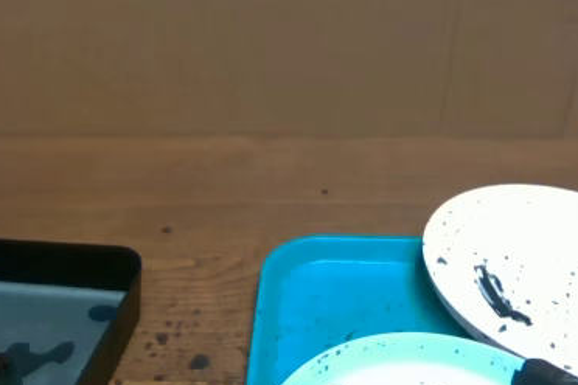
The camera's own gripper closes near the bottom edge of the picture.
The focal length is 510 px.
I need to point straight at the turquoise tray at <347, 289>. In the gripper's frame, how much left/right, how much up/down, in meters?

0.058 m right, then 0.145 m down

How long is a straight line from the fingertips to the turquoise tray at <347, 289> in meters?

About 0.279 m

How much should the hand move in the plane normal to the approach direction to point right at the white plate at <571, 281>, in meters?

0.211 m right, then 0.129 m down

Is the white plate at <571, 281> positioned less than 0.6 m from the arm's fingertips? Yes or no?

Yes

